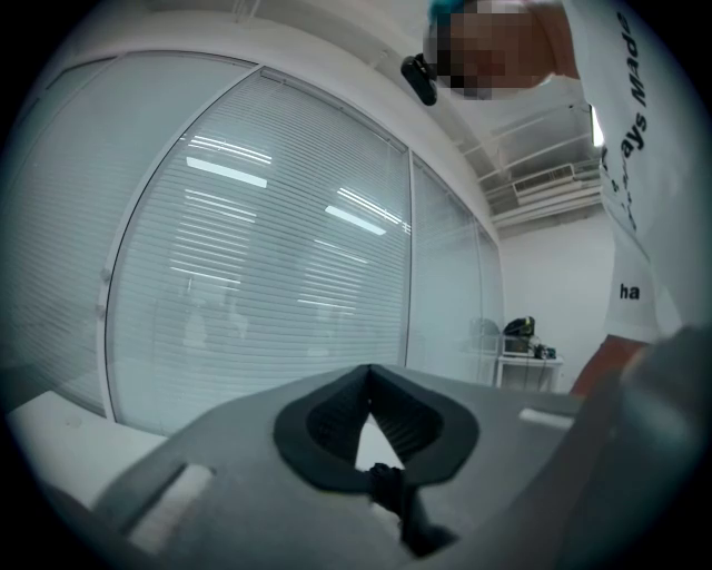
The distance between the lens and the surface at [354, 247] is 85.3cm.
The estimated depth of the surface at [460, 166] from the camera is 204.1cm.
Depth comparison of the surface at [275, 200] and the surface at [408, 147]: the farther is the surface at [408, 147].
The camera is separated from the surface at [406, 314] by 103.3cm.
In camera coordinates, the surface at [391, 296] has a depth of 96.5cm.
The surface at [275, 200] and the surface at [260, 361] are 66.6cm apart.
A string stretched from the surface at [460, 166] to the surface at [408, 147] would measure 146.9cm.
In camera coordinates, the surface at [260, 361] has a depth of 56.1cm.
